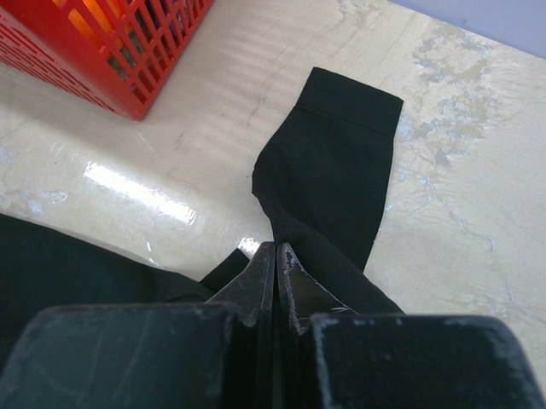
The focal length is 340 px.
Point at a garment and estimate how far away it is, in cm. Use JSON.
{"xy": [321, 174], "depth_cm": 35.0}
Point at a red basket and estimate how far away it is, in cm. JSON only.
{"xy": [111, 51], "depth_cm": 26.4}
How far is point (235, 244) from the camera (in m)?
0.34
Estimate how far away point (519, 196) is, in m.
0.35
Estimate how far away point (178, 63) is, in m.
0.38
